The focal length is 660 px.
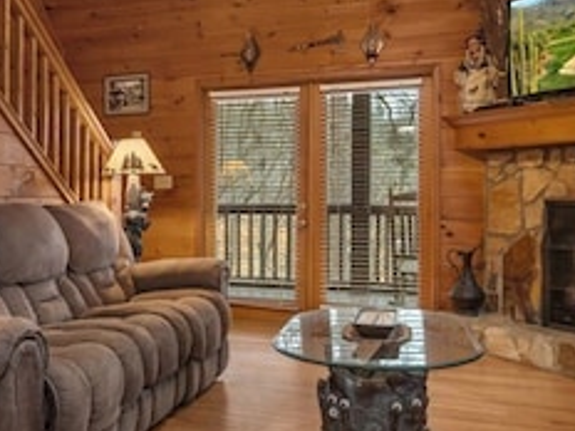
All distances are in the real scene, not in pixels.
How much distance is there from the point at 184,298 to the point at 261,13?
2.57 m

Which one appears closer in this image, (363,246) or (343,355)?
(343,355)

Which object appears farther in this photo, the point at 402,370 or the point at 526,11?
the point at 526,11

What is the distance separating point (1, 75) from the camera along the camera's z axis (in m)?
3.67

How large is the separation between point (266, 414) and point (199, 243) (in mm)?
2330

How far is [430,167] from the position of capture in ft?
16.3

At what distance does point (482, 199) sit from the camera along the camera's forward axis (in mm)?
4894

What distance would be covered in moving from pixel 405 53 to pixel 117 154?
7.20 ft

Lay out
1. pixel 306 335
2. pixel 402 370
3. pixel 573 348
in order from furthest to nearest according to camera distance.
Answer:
pixel 573 348 → pixel 306 335 → pixel 402 370

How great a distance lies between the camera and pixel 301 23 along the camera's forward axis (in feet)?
16.5

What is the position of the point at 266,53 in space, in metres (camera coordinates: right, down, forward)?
(-0.20, -1.28, 5.12)

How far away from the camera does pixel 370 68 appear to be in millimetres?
4965

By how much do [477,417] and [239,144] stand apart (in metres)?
2.87

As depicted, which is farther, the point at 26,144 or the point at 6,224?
the point at 26,144

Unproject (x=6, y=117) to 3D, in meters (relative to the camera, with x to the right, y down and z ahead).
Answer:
(-1.58, -0.55, 3.44)

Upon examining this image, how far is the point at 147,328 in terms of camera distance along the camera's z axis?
2.80m

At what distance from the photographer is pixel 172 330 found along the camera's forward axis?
9.67ft

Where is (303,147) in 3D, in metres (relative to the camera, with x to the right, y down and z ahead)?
(0.08, -0.55, 5.26)

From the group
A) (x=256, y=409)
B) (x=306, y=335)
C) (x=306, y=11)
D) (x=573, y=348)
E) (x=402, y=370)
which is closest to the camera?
(x=402, y=370)

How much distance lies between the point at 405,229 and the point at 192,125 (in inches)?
72.7

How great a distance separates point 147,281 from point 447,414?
1666mm

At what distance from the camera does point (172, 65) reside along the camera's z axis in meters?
5.28

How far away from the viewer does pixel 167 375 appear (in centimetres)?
290
